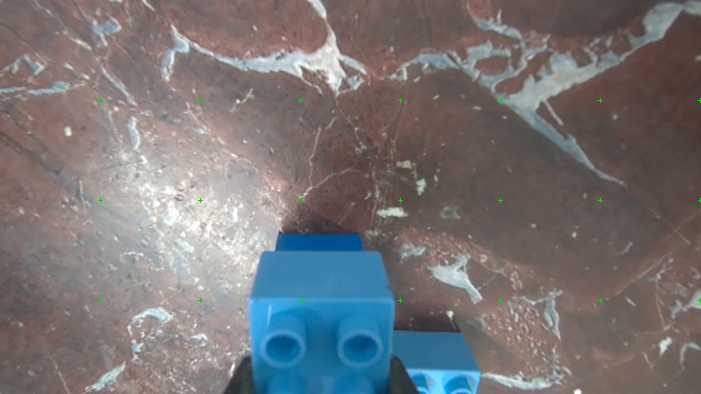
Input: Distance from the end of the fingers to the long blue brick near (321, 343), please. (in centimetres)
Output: Approximately 2.3 cm.
